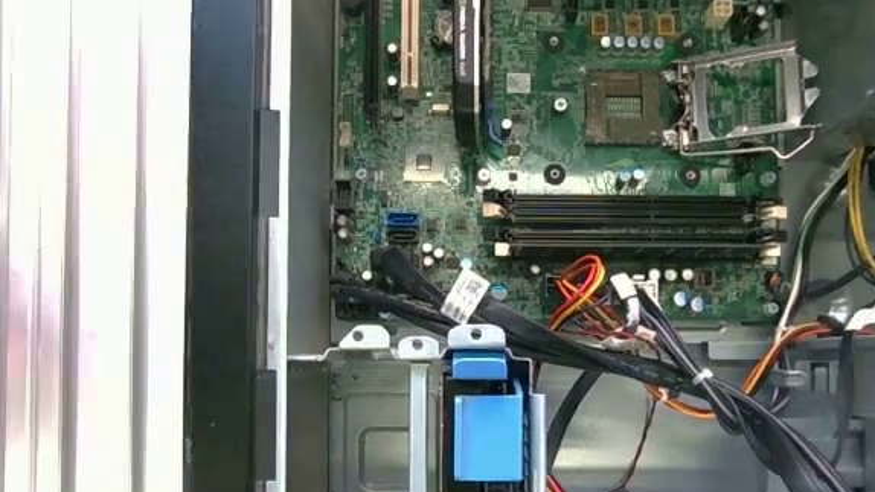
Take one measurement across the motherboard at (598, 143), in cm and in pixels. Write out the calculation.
Physical span ≈ 23.0 cm
Endpoints: (334, 143), (761, 143)
Span in the image = 761 - 334 = 427 px
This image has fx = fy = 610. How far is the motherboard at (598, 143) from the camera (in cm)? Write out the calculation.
Distance from the camera = focal length * physical span / span in the image = 610 * 23.0 / 427 = 32.9 cm
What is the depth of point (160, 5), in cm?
34.8
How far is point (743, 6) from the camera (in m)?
0.333
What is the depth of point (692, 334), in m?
0.337
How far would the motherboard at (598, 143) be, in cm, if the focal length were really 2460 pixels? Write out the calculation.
Distance from the camera = focal length * physical span / span in the image = 2460 * 23.0 / 427 = 132.5 cm
